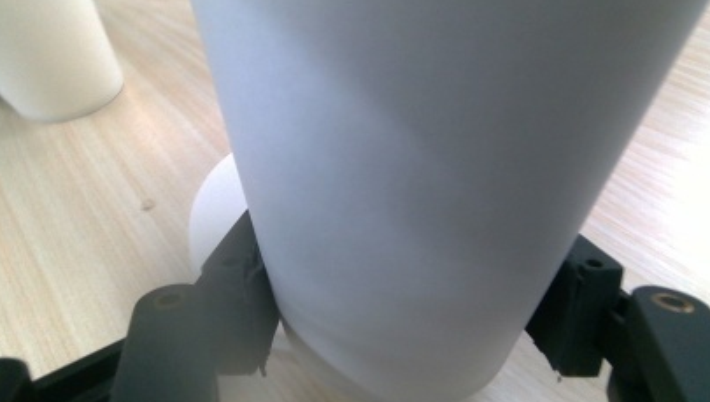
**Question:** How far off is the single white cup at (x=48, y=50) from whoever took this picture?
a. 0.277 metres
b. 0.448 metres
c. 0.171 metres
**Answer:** c.

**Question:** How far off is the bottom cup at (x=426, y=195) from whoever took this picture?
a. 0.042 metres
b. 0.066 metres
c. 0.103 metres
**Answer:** a.

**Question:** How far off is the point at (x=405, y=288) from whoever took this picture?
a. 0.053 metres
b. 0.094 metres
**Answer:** a.

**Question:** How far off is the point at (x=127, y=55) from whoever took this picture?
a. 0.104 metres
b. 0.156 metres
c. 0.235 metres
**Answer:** c.

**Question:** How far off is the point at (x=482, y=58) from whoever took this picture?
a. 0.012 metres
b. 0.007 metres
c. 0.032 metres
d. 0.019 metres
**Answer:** c.

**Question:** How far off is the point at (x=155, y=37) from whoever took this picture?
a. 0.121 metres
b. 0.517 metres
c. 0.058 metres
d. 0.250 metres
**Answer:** d.

